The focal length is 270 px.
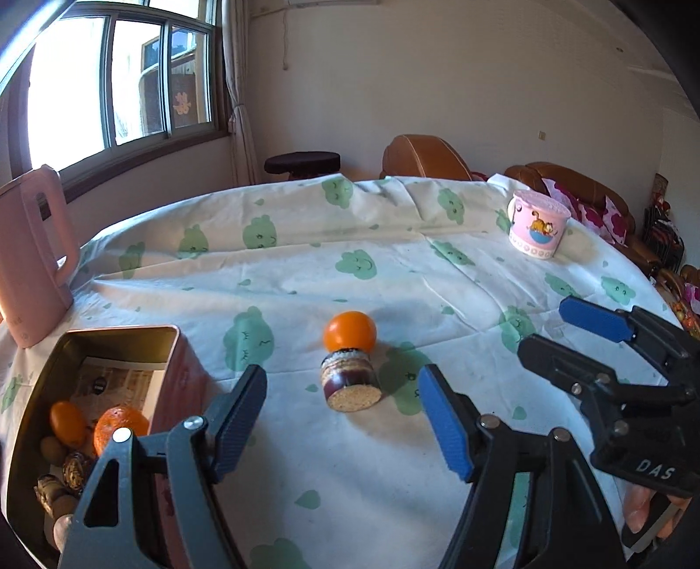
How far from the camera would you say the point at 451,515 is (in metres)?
0.10

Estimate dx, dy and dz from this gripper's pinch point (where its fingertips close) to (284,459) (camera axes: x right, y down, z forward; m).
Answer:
(-0.033, 0.058, 0.002)

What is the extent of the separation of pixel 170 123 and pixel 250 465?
73.95 inches

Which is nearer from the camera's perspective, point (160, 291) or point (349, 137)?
point (160, 291)

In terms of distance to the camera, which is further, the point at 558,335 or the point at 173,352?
the point at 558,335

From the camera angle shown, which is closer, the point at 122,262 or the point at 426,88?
the point at 122,262

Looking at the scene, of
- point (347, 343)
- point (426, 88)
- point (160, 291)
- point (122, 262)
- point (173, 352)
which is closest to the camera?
point (173, 352)

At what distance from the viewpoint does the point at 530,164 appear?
1.88m

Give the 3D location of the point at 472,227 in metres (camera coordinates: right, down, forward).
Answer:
(0.206, -0.115, 0.377)

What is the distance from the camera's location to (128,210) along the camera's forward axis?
96.1 centimetres

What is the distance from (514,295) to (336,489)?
25.6 centimetres

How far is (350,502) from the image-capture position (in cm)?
11.3

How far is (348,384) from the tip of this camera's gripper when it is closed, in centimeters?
1.9

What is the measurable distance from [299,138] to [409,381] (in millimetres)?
2447

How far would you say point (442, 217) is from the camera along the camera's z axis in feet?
1.19

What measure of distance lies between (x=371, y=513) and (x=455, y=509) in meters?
0.05

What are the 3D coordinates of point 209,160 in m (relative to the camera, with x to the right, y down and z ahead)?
(-0.974, -1.021, 1.601)

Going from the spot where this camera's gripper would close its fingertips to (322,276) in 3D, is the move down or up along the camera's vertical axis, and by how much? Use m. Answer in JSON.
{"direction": "up", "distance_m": 0.059}

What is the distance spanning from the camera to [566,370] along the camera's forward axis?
83mm

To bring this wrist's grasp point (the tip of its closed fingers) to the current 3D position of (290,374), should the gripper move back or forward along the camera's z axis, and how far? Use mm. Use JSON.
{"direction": "forward", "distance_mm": 52}

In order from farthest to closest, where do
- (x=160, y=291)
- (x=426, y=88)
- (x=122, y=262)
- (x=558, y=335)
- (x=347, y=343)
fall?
1. (x=426, y=88)
2. (x=122, y=262)
3. (x=160, y=291)
4. (x=558, y=335)
5. (x=347, y=343)

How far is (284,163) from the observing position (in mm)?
1736

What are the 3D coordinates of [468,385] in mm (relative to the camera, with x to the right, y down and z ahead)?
(91, 62, 171)

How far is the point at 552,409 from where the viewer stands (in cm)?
14.4

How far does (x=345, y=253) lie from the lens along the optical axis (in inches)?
12.39

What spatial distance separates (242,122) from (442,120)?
1700 mm

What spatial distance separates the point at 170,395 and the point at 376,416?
12.5 cm
